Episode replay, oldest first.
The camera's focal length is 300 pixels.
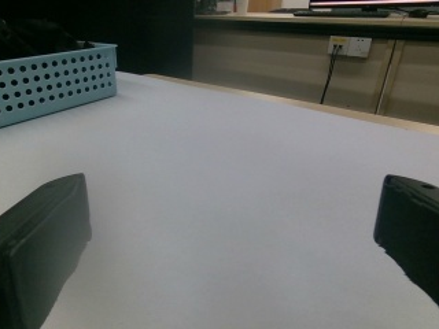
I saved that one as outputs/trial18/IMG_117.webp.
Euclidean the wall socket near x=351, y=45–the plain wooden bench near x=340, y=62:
9 cm
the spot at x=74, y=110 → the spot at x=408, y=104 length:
137 cm
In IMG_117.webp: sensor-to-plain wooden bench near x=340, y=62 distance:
139 cm
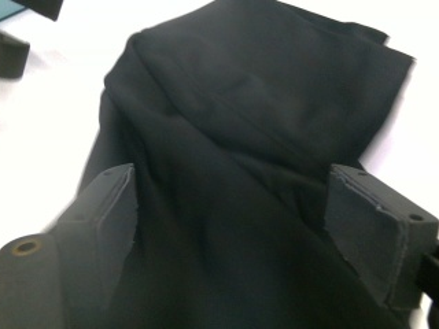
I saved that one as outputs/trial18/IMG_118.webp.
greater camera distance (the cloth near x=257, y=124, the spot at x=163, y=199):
The cloth near x=257, y=124
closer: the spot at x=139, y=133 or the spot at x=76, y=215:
The spot at x=76, y=215
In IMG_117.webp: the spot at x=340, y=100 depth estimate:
146 cm
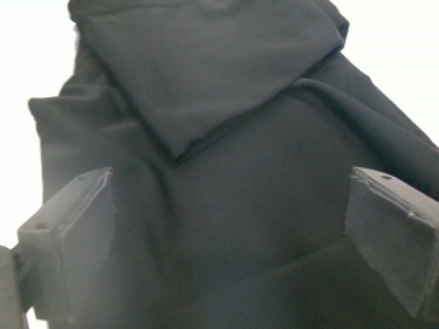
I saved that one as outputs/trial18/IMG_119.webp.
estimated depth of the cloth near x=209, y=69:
19 cm
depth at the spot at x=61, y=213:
7 cm
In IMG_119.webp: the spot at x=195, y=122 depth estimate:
16 cm
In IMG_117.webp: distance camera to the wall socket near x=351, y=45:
132 cm
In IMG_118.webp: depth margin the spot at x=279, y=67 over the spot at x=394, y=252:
14 cm
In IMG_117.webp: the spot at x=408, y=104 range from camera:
133 cm
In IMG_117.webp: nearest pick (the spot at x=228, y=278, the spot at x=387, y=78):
The spot at x=228, y=278
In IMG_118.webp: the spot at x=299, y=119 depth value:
18 cm
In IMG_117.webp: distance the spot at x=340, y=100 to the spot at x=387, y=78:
21 cm
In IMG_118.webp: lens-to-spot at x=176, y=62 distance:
22 cm
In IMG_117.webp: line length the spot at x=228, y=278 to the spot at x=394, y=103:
144 cm
